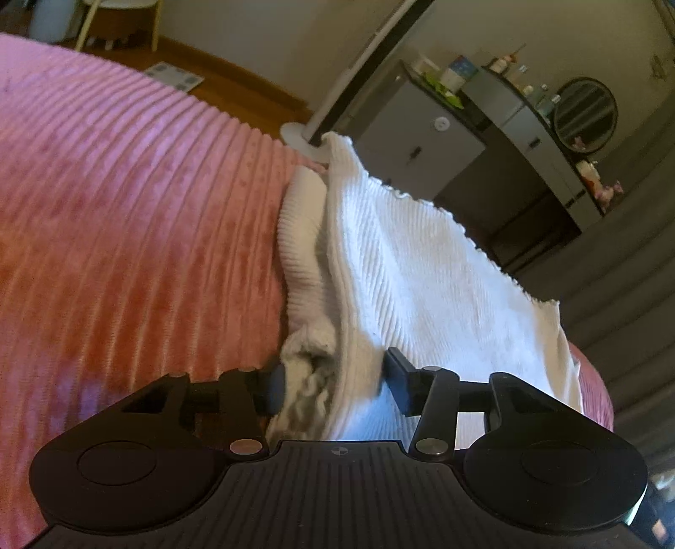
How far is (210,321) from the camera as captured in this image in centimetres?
13.8

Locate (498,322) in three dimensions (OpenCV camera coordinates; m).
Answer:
(0.150, 0.041, 0.268)

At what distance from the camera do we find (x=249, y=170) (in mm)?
211

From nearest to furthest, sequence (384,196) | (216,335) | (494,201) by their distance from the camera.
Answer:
(216,335) → (384,196) → (494,201)

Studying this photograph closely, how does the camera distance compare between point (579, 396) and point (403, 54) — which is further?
point (403, 54)

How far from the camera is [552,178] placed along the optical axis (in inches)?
42.06

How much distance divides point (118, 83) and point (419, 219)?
295mm

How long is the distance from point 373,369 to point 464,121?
1.136 metres

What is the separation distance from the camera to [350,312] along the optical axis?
138 millimetres

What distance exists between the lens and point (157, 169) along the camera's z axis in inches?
6.36

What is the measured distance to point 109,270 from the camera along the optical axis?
119 mm

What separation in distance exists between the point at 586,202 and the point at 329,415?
1579 mm

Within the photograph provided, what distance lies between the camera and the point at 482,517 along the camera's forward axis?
0.040 m

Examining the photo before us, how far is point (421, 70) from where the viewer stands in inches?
42.46

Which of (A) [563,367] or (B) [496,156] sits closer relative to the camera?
(A) [563,367]

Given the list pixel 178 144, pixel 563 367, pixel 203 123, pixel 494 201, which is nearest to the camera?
pixel 178 144

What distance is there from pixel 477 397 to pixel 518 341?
0.234 meters

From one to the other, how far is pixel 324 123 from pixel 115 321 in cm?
128.7

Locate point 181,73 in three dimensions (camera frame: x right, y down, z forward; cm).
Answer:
(-72.5, -94.8, 110.3)

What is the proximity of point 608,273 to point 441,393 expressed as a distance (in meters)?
1.538

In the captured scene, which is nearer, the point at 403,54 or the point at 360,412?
the point at 360,412

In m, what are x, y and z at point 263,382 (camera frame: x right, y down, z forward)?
(-0.026, 0.036, 0.102)

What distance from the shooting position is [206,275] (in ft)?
0.489
